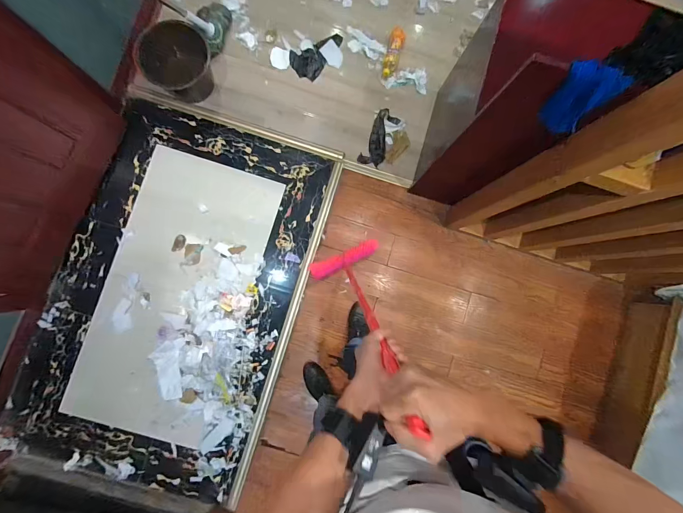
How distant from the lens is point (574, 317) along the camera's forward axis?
138.7cm

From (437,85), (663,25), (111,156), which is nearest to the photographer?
(663,25)

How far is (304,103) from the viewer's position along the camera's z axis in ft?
4.683

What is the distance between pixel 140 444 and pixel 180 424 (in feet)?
0.560

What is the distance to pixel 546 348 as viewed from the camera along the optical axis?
1.394 m

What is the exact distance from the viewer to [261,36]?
1.404 m

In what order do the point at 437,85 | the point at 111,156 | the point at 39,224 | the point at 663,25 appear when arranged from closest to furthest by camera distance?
the point at 663,25, the point at 39,224, the point at 111,156, the point at 437,85

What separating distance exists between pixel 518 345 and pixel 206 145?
1698 millimetres

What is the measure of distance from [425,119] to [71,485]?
212.0 centimetres

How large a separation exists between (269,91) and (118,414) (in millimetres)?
1527

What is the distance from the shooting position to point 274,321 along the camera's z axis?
1.347 m

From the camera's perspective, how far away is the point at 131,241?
4.271ft

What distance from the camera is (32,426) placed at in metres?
1.208

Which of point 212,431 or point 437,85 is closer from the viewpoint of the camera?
point 212,431

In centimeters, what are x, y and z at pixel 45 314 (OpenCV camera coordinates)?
(-118.9, 23.1, 123.0)

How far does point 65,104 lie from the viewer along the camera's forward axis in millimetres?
1155

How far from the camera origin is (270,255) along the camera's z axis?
1362 mm

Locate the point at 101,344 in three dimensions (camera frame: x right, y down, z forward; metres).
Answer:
(-0.980, 0.359, 1.249)

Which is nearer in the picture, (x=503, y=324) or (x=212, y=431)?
(x=212, y=431)

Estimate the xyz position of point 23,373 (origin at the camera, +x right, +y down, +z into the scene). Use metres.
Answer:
(-1.252, 0.461, 1.206)

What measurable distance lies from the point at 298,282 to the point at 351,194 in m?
0.460

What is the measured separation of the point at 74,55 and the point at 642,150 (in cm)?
176.6
